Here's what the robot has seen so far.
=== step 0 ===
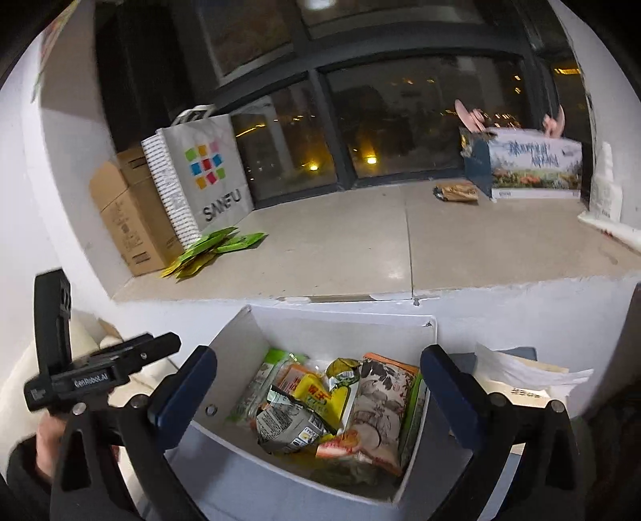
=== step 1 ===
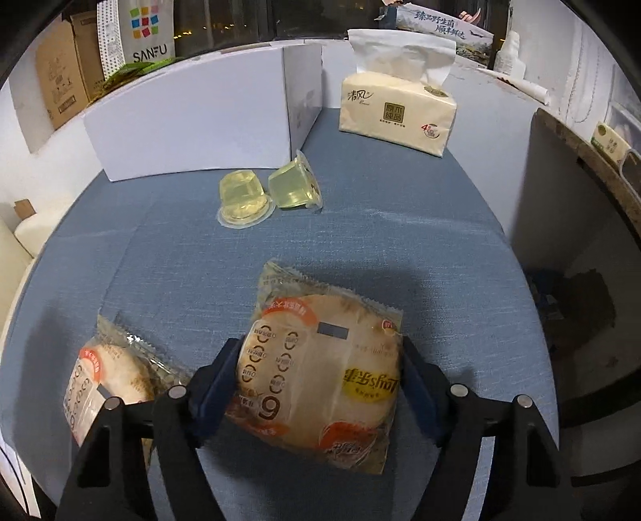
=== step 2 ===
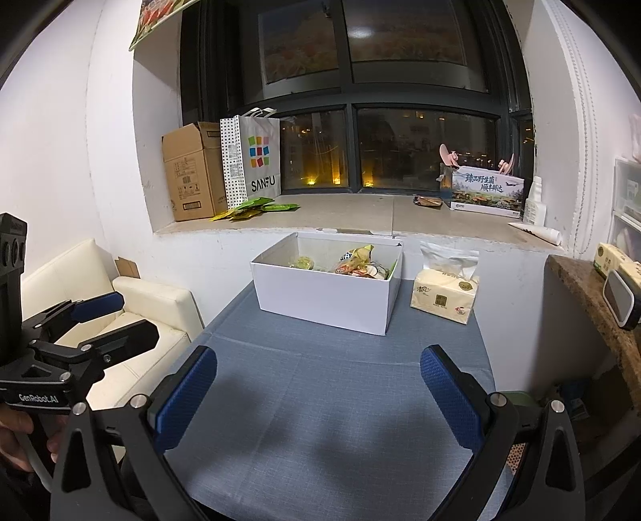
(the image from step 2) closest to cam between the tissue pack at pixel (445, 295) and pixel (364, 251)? tissue pack at pixel (445, 295)
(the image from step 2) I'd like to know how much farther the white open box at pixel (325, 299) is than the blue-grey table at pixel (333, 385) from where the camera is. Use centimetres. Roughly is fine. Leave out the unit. 10
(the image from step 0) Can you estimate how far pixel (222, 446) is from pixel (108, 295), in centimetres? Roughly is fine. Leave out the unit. 68
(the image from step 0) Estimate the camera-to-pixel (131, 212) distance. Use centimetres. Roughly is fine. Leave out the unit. 54
